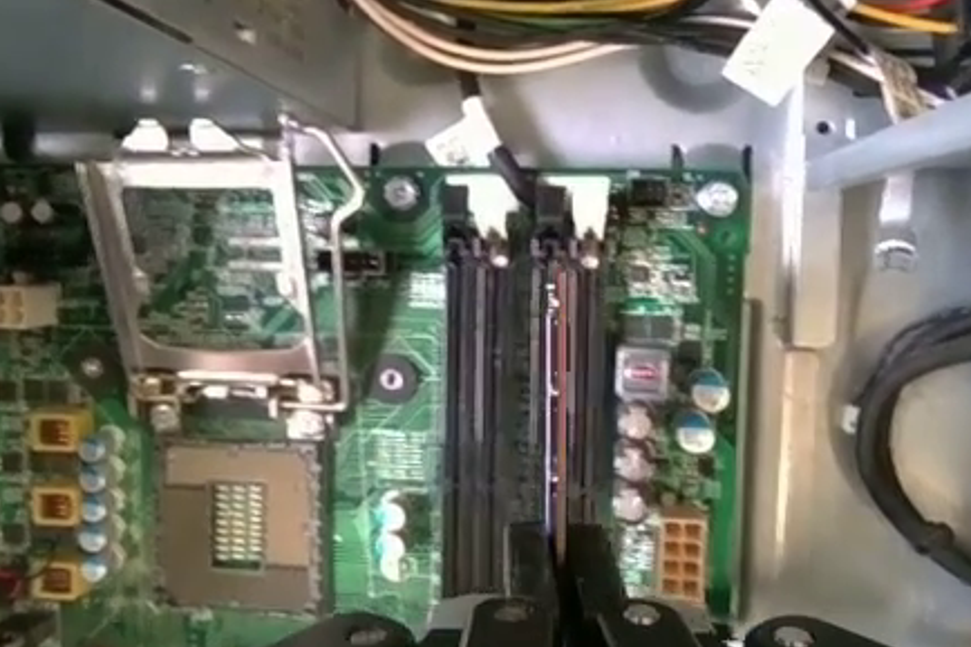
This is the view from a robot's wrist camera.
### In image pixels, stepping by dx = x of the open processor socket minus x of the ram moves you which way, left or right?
left

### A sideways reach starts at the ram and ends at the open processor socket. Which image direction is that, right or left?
left

